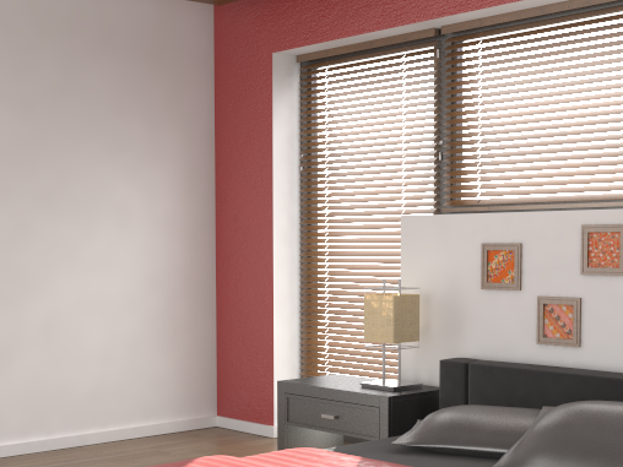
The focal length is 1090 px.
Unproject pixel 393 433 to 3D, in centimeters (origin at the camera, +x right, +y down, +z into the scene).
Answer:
(35, 86, 467)

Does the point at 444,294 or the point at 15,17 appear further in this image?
the point at 15,17

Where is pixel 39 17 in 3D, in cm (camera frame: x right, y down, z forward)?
(-139, -110, 555)

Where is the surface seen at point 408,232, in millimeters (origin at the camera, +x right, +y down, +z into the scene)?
(448, -2, 5157)

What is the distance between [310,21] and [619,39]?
164 centimetres

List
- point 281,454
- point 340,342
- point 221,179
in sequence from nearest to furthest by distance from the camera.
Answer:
point 281,454 → point 340,342 → point 221,179

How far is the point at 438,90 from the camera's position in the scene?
17.8 feet

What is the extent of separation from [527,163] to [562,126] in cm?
27

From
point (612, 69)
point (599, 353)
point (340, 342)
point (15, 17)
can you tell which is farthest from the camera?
point (340, 342)

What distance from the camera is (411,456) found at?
393 cm

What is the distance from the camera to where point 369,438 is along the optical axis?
4722 mm

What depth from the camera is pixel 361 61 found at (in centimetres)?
578

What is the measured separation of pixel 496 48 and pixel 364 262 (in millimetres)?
1269

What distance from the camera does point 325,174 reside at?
5.96 m

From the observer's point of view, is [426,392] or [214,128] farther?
[214,128]

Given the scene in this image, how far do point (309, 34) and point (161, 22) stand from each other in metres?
0.88

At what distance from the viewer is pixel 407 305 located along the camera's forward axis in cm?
489

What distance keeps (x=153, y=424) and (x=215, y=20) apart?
92.1 inches

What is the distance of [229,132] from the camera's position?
6242 millimetres

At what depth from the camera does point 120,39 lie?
5.89m

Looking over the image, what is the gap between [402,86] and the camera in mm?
5544

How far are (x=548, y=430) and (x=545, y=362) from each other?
97 centimetres
